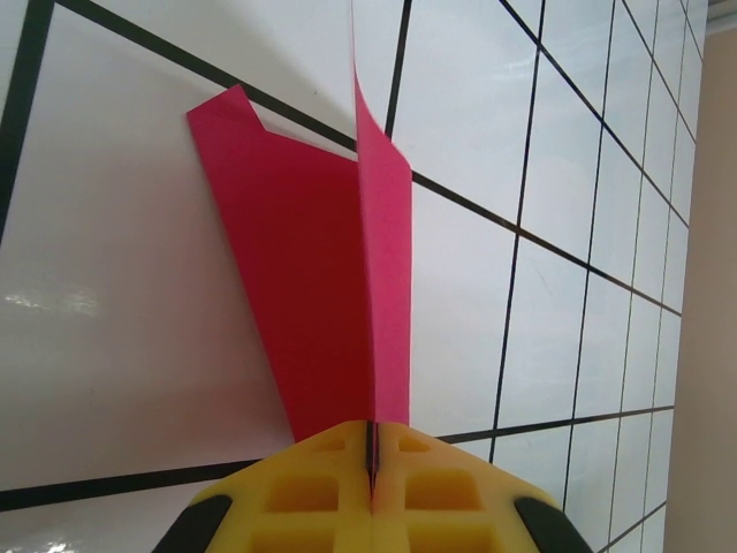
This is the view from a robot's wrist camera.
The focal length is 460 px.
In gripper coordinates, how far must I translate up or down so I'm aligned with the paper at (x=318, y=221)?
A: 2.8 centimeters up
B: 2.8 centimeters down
A
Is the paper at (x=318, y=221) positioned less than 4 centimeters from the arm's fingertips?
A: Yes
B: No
B
